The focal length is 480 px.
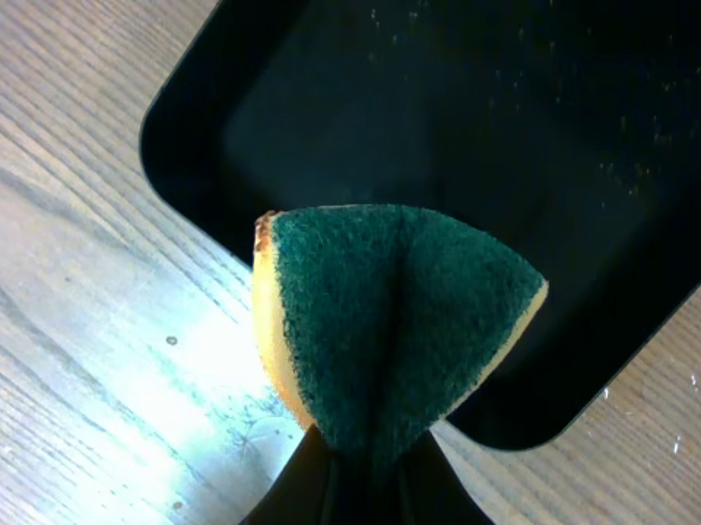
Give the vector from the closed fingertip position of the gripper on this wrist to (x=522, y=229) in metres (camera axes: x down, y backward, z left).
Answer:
(-0.048, -0.101, -0.070)

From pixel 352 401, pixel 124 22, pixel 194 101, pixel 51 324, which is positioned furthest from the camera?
pixel 51 324

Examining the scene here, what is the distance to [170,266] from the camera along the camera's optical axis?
217mm

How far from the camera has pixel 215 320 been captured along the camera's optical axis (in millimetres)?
219

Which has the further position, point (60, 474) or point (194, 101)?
point (60, 474)

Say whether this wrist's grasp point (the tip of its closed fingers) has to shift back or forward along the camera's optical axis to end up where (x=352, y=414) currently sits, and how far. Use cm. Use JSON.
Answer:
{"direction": "back", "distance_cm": 1.9}

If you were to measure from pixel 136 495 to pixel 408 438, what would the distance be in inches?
8.53

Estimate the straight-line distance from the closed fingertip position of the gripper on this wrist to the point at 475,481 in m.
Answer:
0.15

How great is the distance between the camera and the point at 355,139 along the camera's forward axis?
0.20m

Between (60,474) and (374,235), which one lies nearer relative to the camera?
(374,235)

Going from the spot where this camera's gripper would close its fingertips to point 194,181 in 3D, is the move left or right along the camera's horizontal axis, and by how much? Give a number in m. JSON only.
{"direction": "left", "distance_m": 0.066}

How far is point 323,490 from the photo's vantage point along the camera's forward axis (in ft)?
0.21

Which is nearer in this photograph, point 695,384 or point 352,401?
point 352,401

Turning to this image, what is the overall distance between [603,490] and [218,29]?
9.78 inches

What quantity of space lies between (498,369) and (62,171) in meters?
0.21

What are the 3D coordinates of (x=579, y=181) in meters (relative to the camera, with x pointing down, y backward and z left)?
(-0.033, -0.191, -0.094)

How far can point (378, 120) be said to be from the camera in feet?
0.65

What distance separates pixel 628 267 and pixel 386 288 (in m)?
0.15

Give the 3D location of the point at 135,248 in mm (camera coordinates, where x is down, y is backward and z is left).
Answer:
(-6, -218, 98)

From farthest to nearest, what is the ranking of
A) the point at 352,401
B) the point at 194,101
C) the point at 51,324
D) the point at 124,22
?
1. the point at 51,324
2. the point at 124,22
3. the point at 194,101
4. the point at 352,401

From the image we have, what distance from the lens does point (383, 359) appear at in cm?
8.0

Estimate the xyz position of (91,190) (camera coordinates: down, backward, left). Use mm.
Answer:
(-32, -216, 116)

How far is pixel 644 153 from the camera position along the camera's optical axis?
0.19m

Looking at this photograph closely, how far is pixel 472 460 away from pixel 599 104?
6.41 inches

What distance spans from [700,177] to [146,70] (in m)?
0.23

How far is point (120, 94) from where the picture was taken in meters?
0.21

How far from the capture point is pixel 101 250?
22.0 cm
